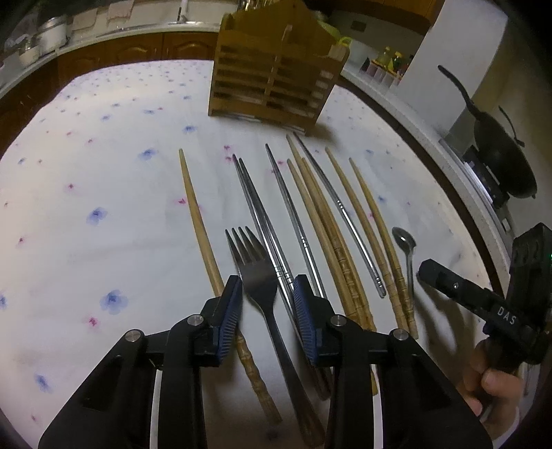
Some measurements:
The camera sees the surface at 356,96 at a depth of 0.504 meters.
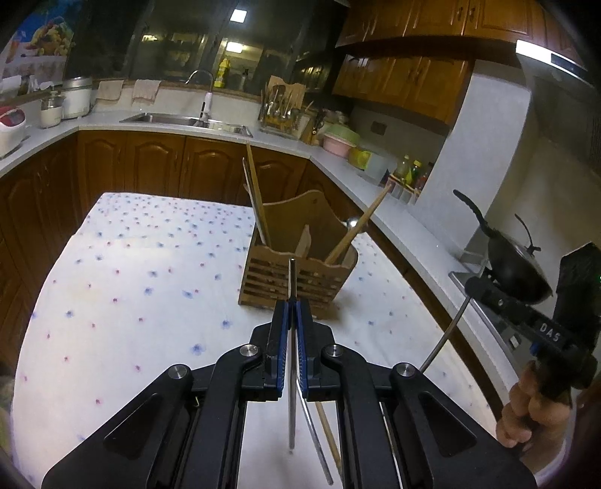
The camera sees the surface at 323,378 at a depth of 0.071 meters.
